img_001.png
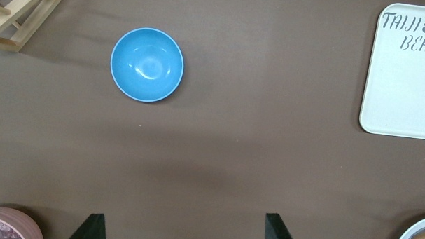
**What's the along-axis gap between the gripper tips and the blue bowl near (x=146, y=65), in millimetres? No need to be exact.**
386 millimeters

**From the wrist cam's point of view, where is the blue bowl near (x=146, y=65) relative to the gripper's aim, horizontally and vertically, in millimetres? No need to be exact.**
left by 102 millimeters and up by 132 millimeters

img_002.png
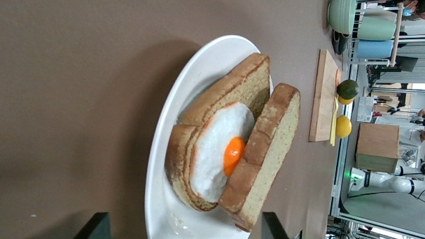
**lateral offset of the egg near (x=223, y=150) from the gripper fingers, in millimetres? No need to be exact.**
right by 27 millimeters

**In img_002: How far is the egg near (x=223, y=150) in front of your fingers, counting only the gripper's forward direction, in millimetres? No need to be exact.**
64 millimeters

